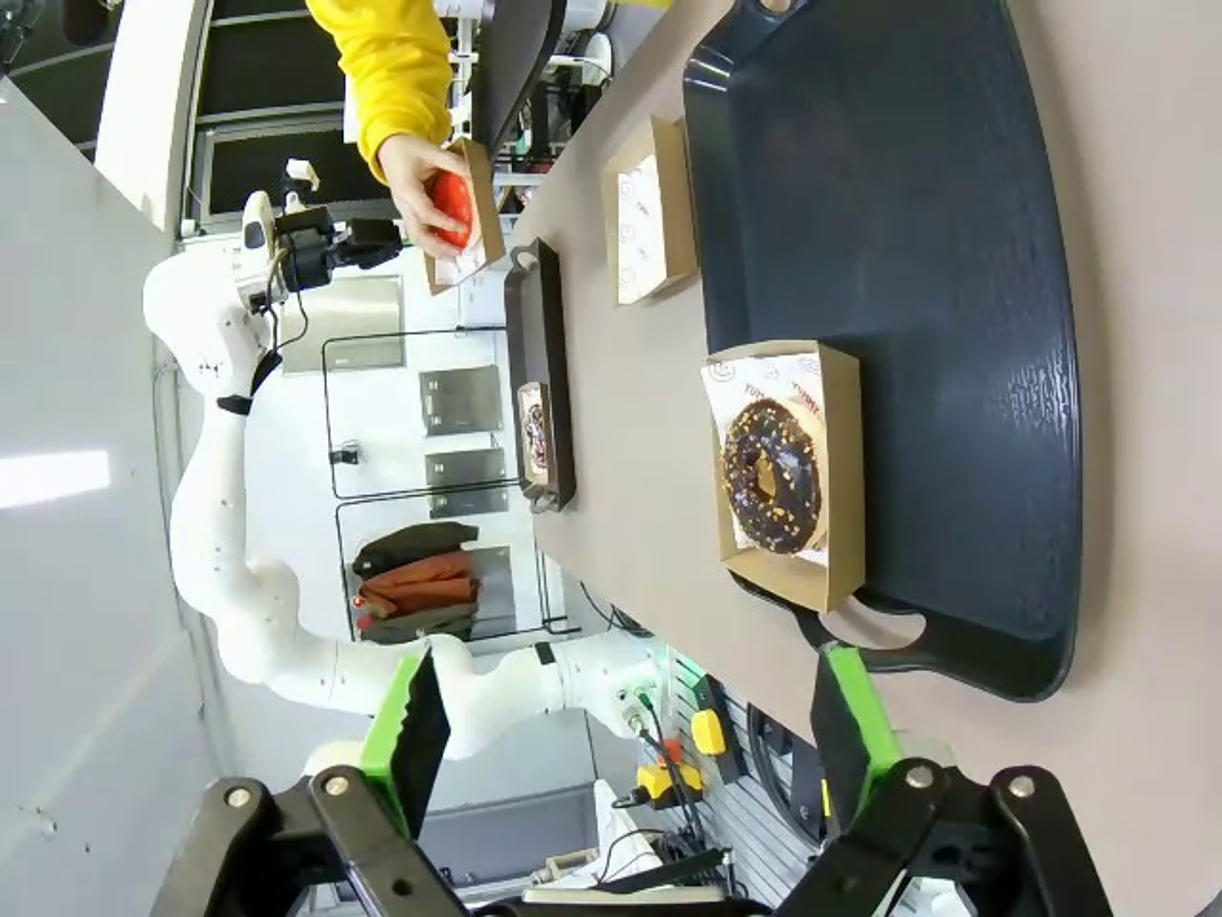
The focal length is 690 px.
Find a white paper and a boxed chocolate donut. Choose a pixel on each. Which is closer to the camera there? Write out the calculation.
White paper: pixel (736, 383), depth ≈ 43.1 cm
Boxed chocolate donut: pixel (783, 396), depth ≈ 38.9 cm
Compare the depths: 38.9 < 43.1
Closer to the camera: boxed chocolate donut
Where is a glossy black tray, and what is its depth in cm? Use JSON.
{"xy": [871, 182], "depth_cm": 32.4}
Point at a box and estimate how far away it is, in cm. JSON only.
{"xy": [631, 214], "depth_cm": 62.3}
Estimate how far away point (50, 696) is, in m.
1.89
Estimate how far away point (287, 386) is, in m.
4.10
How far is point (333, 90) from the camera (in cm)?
414.9
